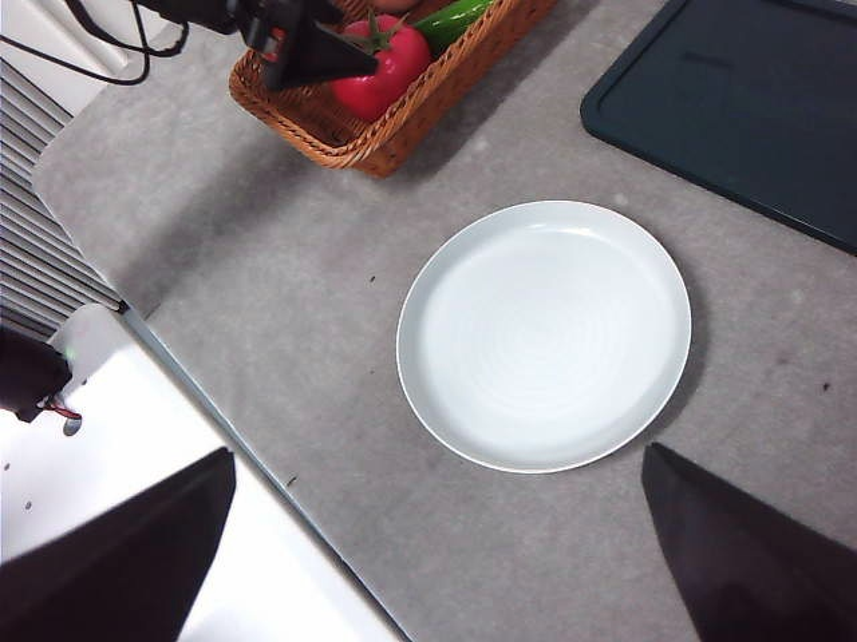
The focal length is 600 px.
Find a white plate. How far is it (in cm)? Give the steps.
Pixel: (542, 341)
Edges: (398, 336), (690, 336)
Size in pixels = 690 - 398 = 292 px
Actual size ~ 18.3 cm
Distance = focal length * actual size / size in pixels = 600 * 18.3 / 292 = 37.6 cm
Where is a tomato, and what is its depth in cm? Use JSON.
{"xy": [399, 47], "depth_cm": 46.1}
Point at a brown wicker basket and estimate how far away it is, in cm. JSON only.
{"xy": [435, 90], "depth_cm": 44.5}
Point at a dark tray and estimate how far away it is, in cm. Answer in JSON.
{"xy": [733, 92], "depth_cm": 41.4}
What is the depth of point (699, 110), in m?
0.42
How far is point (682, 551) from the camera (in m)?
0.11
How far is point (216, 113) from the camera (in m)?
0.62
